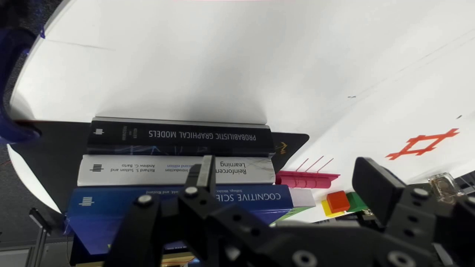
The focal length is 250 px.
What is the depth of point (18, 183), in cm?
194.3
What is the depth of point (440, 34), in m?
0.286
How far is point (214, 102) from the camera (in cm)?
32.5
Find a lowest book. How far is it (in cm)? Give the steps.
Pixel: (123, 136)
Edge pixels: (89, 135), (272, 138)
Apparent size = √((272 - 89)² + (138 - 135)²) = 183 px
Real size ≈ 23.6 cm
Distance from the camera = focal length × real size / apparent size = 250 × 23.6 / 183 = 32.2 cm
